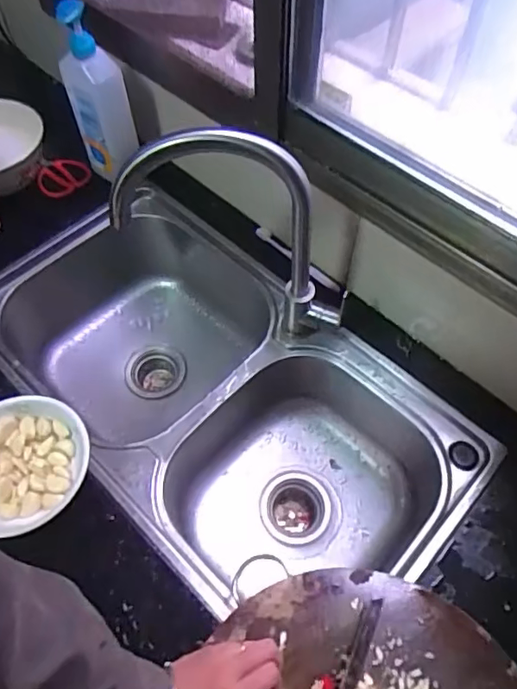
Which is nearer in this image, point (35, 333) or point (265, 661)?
point (265, 661)

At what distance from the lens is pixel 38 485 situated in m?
0.67

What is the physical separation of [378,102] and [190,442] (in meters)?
0.61

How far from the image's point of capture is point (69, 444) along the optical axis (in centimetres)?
69.9

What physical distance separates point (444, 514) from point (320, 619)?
8.14 inches

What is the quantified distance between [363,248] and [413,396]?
0.815 feet

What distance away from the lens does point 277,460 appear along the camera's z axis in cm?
88.7

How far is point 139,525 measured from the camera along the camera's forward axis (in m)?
0.67

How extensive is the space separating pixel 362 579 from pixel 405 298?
0.43 m

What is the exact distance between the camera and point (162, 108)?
0.92 meters

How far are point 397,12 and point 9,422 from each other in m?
1.11

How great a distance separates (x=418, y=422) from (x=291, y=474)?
0.768 feet

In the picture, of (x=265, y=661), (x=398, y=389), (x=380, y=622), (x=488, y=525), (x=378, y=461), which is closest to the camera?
(x=265, y=661)

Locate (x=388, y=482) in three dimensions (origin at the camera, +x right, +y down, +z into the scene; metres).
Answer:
(0.204, 0.215, 0.853)

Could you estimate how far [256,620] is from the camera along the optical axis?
0.58 meters

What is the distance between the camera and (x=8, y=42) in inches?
48.23

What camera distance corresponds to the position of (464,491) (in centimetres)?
69.1

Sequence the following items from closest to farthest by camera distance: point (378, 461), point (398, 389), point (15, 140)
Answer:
point (398, 389) < point (378, 461) < point (15, 140)

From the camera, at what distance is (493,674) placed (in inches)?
21.56

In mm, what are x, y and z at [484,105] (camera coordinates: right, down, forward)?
(321, -340, 749)

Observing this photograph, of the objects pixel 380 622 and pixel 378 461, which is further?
pixel 378 461

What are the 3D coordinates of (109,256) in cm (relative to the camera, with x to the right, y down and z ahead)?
(-31.0, -18.4, 112.6)

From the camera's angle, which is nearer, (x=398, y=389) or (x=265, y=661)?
(x=265, y=661)
